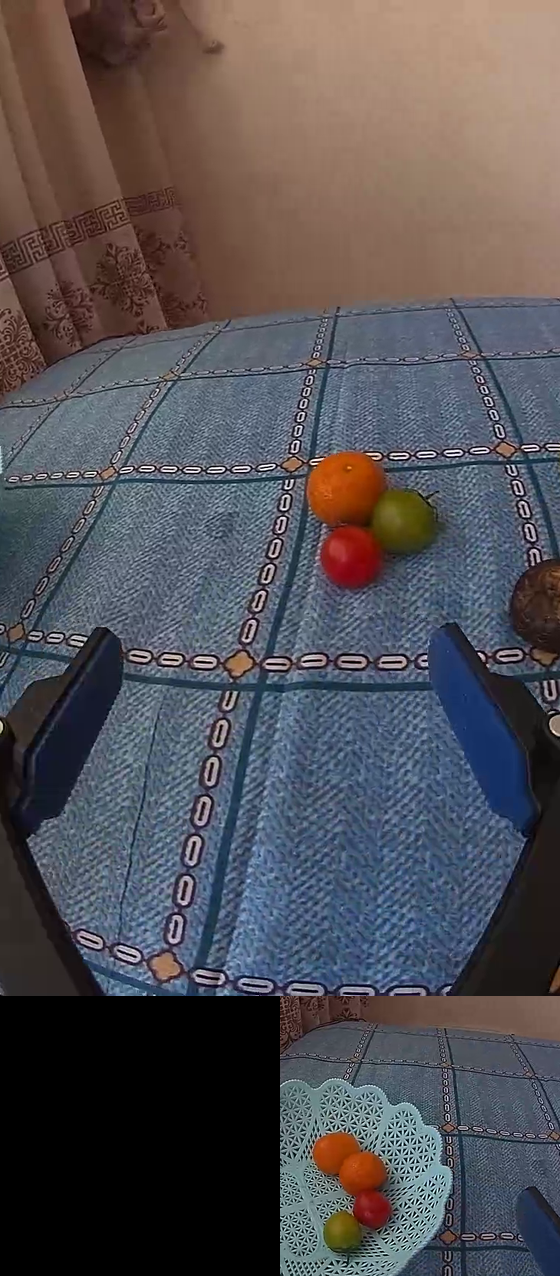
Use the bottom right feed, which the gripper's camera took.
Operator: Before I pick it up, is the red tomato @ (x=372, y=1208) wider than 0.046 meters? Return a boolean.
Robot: false
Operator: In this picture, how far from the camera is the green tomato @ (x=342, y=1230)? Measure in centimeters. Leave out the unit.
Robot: 20
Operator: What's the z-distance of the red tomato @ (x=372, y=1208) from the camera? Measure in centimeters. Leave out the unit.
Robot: 21
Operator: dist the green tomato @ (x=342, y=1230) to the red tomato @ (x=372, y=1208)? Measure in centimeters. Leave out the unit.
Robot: 3
